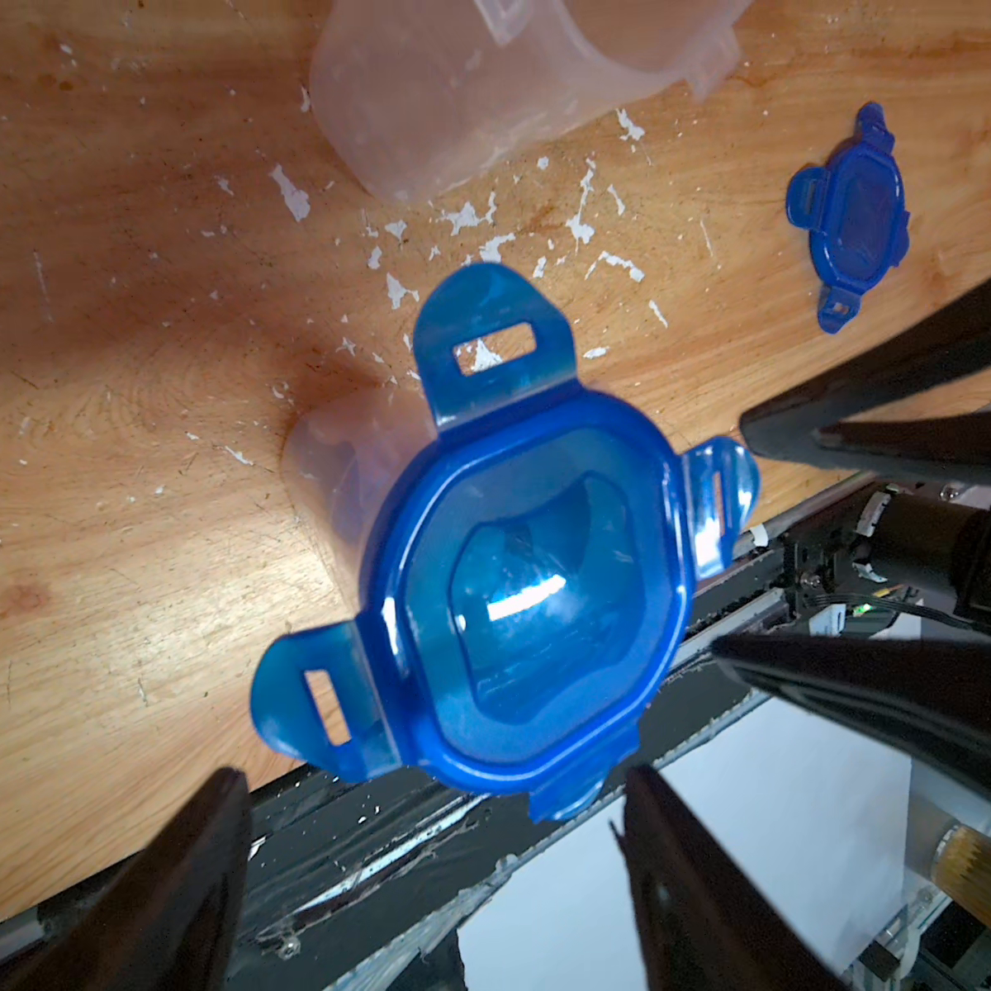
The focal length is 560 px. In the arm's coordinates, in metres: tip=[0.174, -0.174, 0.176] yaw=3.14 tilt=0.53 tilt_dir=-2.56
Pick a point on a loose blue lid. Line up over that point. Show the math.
Loose blue lid: pixel (848, 220)
Going straight down, the gripper lands at: (400, 740)
Error right in the picture ≈ 0.364 m
Error up in the picture ≈ 0.153 m
Picture right, in the arm's axes = (cos(yaw), sin(yaw)) = (cos(3.14), sin(3.14)) = (-1.000, 0.002)
Picture up, in the arm's axes = (-sin(yaw), cos(yaw)) = (-0.002, -1.000)
Move = error right × picture right + error up × picture up = 0.364 × (-1.000, 0.002) + 0.153 × (-0.002, -1.000) = (-0.364, -0.152) m
Target = tip + move = (0.174, -0.174) + (-0.364, -0.152) = (-0.190, -0.326) m
Distance to move = √((-0.364)² + (-0.152)²) = 0.394 m
Lined up before moving (within 0.02 m)? 0.394 ≥ 0.02, so no
